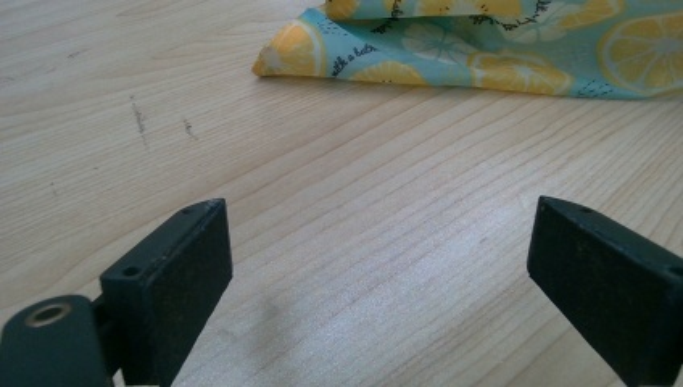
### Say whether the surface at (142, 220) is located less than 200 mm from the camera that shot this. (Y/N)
Y

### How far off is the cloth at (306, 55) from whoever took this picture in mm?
~168 mm

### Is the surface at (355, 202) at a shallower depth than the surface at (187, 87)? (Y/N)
Y

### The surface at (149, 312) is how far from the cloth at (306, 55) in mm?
~139 mm

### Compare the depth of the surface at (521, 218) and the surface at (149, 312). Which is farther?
the surface at (521, 218)

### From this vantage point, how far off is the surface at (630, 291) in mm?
~66 mm

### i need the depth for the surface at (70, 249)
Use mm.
~142 mm

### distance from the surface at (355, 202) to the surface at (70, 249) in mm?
~119 mm

